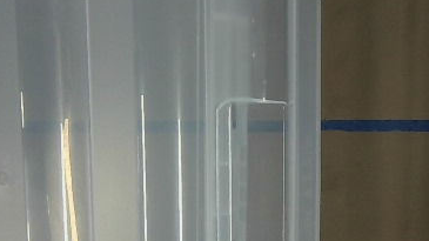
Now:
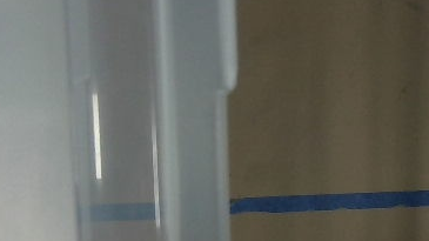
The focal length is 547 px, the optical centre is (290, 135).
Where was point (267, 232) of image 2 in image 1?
[343, 145]
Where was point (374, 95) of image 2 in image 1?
[420, 50]
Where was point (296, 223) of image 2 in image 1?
[364, 140]
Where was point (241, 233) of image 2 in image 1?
[325, 145]
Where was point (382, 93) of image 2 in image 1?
[426, 49]
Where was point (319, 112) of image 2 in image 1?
[381, 61]
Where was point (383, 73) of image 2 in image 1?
[427, 35]
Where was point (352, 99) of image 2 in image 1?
[404, 53]
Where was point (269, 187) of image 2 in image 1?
[346, 113]
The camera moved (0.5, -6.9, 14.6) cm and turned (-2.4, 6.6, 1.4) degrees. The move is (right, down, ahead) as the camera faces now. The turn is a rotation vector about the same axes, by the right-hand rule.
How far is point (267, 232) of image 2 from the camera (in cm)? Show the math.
In image 1: (343, 145)
Lens distortion: small
With the camera's turn undone = (343, 145) rotated by (2.4, -6.6, -1.4) degrees = (280, 122)
Shift in y = 122 − 232 = -110 px
Pixels from centre = 122 − 135 = -13 px
Depth = (focal length × move down − pixels from centre × move ahead) / shift = (547 × (-6.9) − (-13) × 14.6) / (-110) = (-3774.3 − (-189.8)) / (-110) = -3584.5 / (-110) = 32.6 cm
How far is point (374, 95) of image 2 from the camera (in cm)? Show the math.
In image 1: (420, 50)
Lens distortion: small
With the camera's turn undone = (420, 50) rotated by (2.4, -6.6, -1.4) degrees = (353, 26)
Shift in y = 26 − 95 = -69 px
Pixels from centre = 26 − 135 = -109 px
Depth = (focal length × move down − pixels from centre × move ahead) / shift = (547 × (-6.9) − (-109) × 14.6) / (-69) = (-3774.3 − (-1591.4)) / (-69) = -2182.9 / (-69) = 31.6 cm
